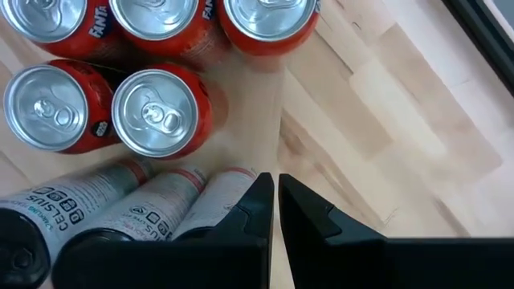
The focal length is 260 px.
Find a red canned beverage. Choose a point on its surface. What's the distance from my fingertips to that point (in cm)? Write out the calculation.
Where the fingertips would meet: pixel (280, 188), depth: about 10.9 cm
Red canned beverage: pixel (59, 91), depth: about 16.0 cm
Ahead = object depth - fingertip depth = 16.0 - 10.9 = 5.1 cm
Right of the fingertips: about -13.1 cm
Down from the fingertips: about -5.1 cm
Distance = sqrt(ahead^2 + right^2 + down^2) = sqrt(5.1^2 + (-13.1)^2 + (-5.1)^2) = 15.0 cm
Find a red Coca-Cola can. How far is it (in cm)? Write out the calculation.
Location: (268, 26)
Edge pixels: (227, 35), (309, 35)
Span in pixels = 309 - 227 = 82 px
Physical span: about 5.1 cm
Depth = focal length * physical span / span in pixels = 260 * 5.1 / 82 = 16.2 cm
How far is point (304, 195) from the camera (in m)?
0.082
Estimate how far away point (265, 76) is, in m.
0.277
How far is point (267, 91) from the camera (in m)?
0.279
